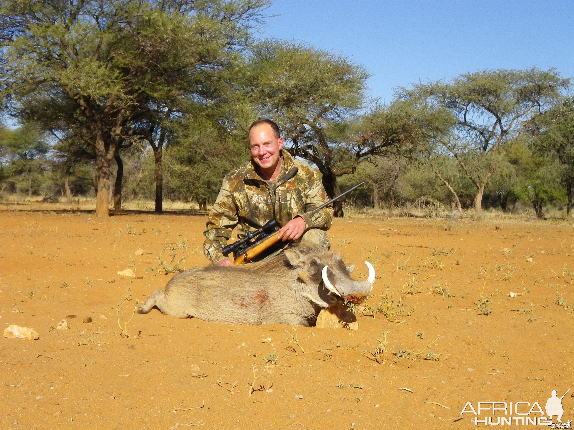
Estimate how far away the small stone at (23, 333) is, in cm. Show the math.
Endpoints: (3, 331), (38, 335)
Real size: about 23.9 cm
Size in pixels = sqrt((38 - 3)^2 + (335 - 331)^2) = 35 px
Focal length: about 520 px
Distance from the camera = focal length * real size / size in pixels = 520 * 23.9 / 35 = 355.1 cm
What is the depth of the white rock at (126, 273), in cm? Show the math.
Endpoints: (117, 272), (135, 274)
Real size: about 20.5 cm
Size in pixels = sqrt((135 - 117)^2 + (274 - 272)^2) = 18 px
Distance from the camera = focal length * real size / size in pixels = 520 * 20.5 / 18 = 592.2 cm
